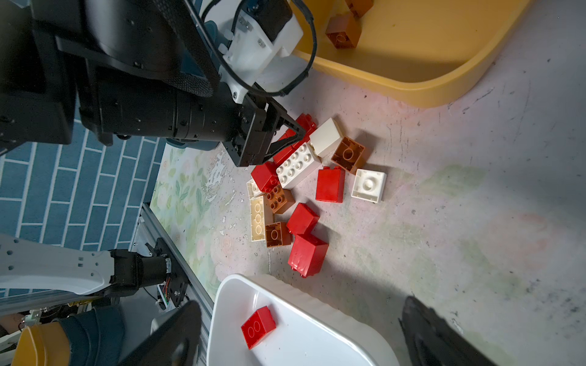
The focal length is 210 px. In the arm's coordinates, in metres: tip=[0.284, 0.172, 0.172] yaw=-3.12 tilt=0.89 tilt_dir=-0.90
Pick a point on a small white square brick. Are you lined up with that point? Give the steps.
Small white square brick: at (369, 181)
Spot straight below the gripper: (386, 265)
Gap right in the image ≈ -0.008 m
Gap up in the image ≈ 0.086 m
Image right, in the arm's axes = (cos(yaw), sin(yaw)) = (cos(-3.12), sin(-3.12)) = (-1.000, -0.022)
Image up, in the arm's axes = (-sin(yaw), cos(yaw)) = (0.022, -1.000)
Move = gap right × image right + gap up × image up = -0.008 × (-1.000, -0.022) + 0.086 × (0.022, -1.000) = (0.010, -0.086) m
New position = tip + move = (0.284, 0.172) + (0.010, -0.086) = (0.294, 0.086) m
Distance to move = √(0.010² + (-0.086)²) = 0.087 m
Lined up (within 0.02 m)? 0.087 ≥ 0.02, so no
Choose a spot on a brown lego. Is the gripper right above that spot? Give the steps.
Brown lego: at (342, 32)
Spot straight below the gripper: (386, 265)
Gap right in the image ≈ -0.021 m
Gap up in the image ≈ 0.260 m
Image right, in the arm's axes = (cos(yaw), sin(yaw)) = (cos(-3.12), sin(-3.12)) = (-1.000, -0.022)
Image up, in the arm's axes = (-sin(yaw), cos(yaw)) = (0.022, -1.000)
Move = gap right × image right + gap up × image up = -0.021 × (-1.000, -0.022) + 0.260 × (0.022, -1.000) = (0.027, -0.260) m
New position = tip + move = (0.284, 0.172) + (0.027, -0.260) = (0.311, -0.088) m
Distance to move = √(0.027² + (-0.260)²) = 0.261 m
Lined up (within 0.02 m)? 0.261 ≥ 0.02, so no
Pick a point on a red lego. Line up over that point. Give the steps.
Red lego: at (259, 325)
Spot straight below the gripper: (386, 265)
Gap right in the image ≈ -0.173 m
Gap up in the image ≈ -0.090 m
Image right, in the arm's axes = (cos(yaw), sin(yaw)) = (cos(-3.12), sin(-3.12)) = (-1.000, -0.022)
Image up, in the arm's axes = (-sin(yaw), cos(yaw)) = (0.022, -1.000)
Move = gap right × image right + gap up × image up = -0.173 × (-1.000, -0.022) + (-0.090) × (0.022, -1.000) = (0.171, 0.094) m
New position = tip + move = (0.284, 0.172) + (0.171, 0.094) = (0.455, 0.266) m
Distance to move = √(0.171² + 0.094²) = 0.195 m
Lined up before the move (within 0.02 m)? 0.195 ≥ 0.02, so no
